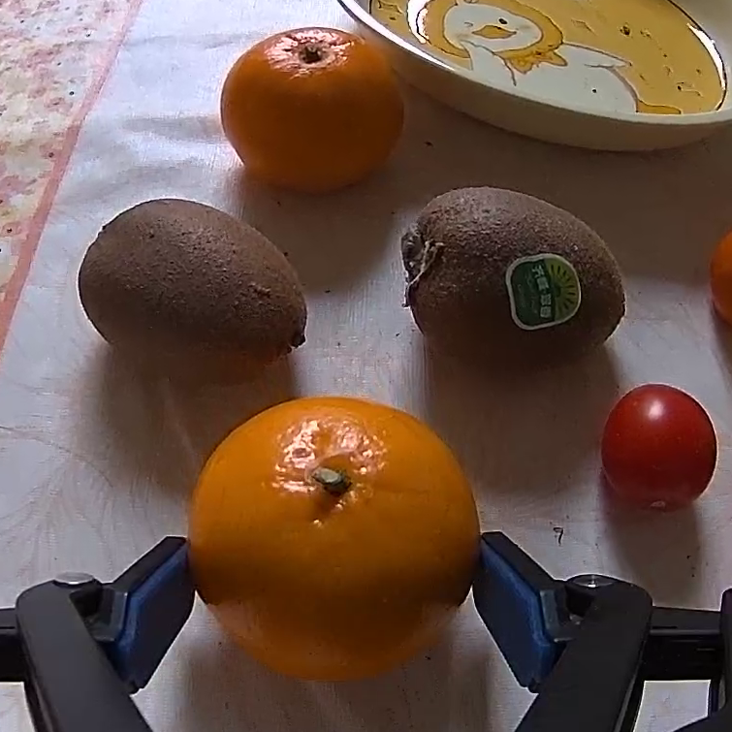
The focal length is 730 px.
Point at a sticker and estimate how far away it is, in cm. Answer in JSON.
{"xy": [514, 289], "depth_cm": 17.3}
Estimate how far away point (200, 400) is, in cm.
19.9
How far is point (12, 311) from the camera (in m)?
0.215
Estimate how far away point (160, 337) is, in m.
0.179
